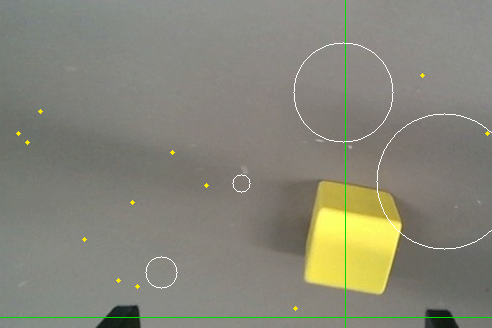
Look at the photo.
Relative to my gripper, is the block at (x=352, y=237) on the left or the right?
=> right
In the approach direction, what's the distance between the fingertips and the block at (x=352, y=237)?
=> ~119 millimetres
